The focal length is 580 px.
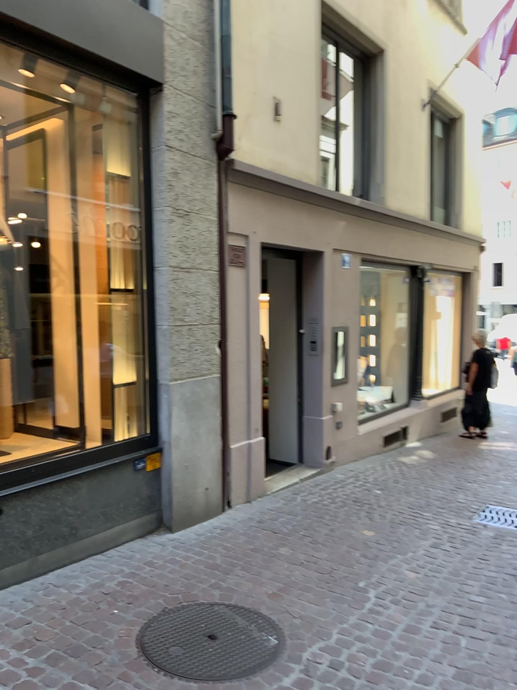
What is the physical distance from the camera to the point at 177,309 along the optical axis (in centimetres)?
423

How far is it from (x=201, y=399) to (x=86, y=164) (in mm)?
2047

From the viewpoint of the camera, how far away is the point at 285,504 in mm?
4906

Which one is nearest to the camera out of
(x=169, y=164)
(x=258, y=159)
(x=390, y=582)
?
(x=390, y=582)

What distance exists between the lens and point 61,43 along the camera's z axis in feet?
11.5

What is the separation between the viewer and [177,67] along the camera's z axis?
4.18 meters

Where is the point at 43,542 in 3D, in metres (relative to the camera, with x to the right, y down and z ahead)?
(-1.28, 1.17, 3.41)

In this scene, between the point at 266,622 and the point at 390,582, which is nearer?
the point at 266,622

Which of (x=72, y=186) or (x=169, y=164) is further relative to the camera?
(x=72, y=186)

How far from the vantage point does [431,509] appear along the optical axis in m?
4.90

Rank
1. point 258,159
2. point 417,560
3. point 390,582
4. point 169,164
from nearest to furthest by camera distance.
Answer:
point 390,582, point 417,560, point 169,164, point 258,159

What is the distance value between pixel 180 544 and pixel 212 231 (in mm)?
2334

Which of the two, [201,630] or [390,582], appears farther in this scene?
[390,582]

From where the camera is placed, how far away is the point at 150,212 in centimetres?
411

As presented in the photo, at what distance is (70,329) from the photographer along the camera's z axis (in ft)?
14.9

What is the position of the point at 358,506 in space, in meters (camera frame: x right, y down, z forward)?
(0.84, 1.39, 4.90)

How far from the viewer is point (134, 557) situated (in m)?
3.71

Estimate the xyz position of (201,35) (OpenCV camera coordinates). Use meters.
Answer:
(-0.44, -2.33, 4.37)

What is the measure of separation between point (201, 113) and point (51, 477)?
2846 mm

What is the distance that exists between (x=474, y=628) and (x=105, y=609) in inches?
75.6

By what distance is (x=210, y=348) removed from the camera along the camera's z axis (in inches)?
178

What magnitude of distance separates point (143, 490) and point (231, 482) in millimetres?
926

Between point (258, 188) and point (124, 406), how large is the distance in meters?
2.16
